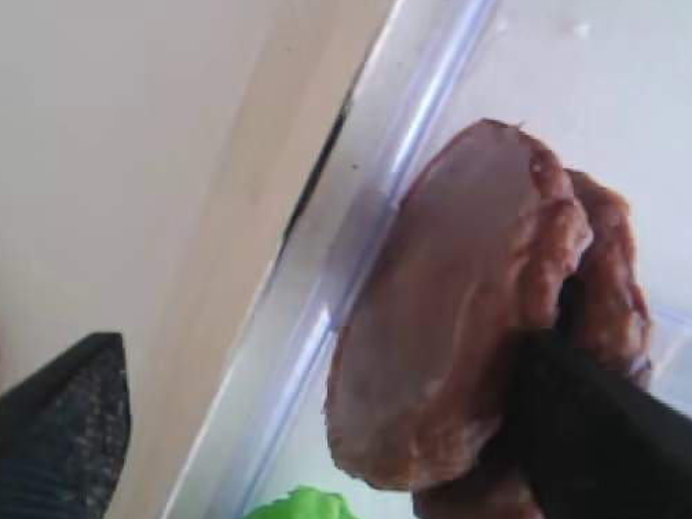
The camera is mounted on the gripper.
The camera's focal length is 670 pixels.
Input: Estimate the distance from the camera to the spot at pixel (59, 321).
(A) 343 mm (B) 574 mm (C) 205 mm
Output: C
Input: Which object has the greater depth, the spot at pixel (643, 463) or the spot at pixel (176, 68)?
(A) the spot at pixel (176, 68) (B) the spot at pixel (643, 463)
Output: A
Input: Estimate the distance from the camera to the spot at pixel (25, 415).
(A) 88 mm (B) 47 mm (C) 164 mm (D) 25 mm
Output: A
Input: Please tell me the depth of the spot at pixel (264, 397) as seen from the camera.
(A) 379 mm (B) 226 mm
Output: B
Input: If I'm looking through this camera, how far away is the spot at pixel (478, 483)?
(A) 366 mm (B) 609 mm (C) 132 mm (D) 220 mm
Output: C
